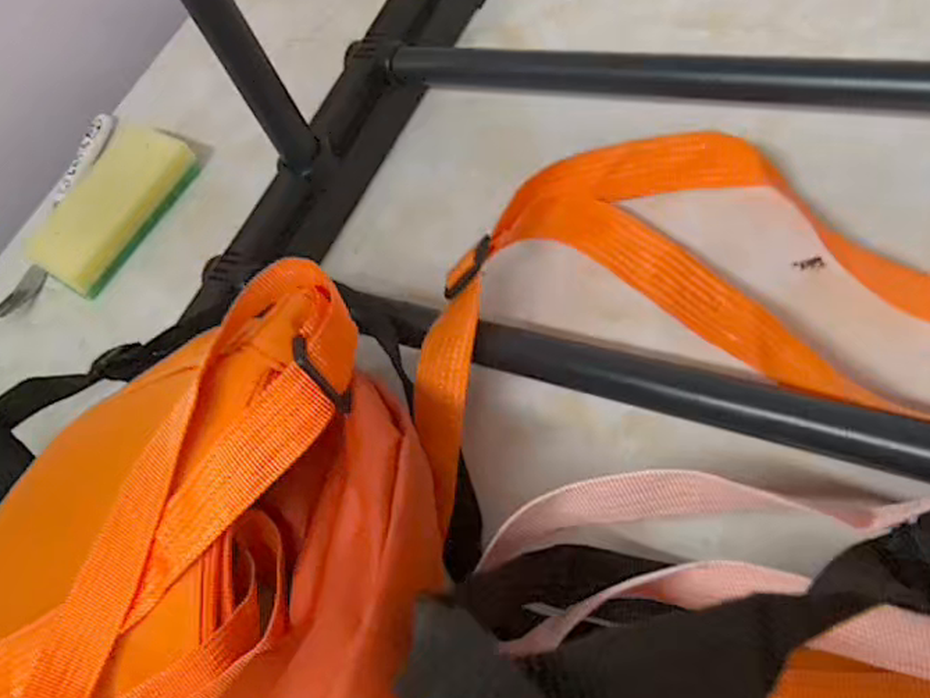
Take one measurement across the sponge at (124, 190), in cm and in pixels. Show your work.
Real size ≈ 11.7 cm
Endpoints: (57, 278), (167, 135)
Size in pixels = sqrt((167 - 57)^2 + (278 - 135)^2) = 180 px
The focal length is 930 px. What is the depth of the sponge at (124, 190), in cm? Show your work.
Distance from the camera = focal length * real size / size in pixels = 930 * 11.7 / 180 = 60.5 cm
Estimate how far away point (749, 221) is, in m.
0.43
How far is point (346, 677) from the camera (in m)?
0.26
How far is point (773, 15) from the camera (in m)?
0.48
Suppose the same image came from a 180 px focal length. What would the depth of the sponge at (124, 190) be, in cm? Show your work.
Distance from the camera = focal length * real size / size in pixels = 180 * 11.7 / 180 = 11.7 cm
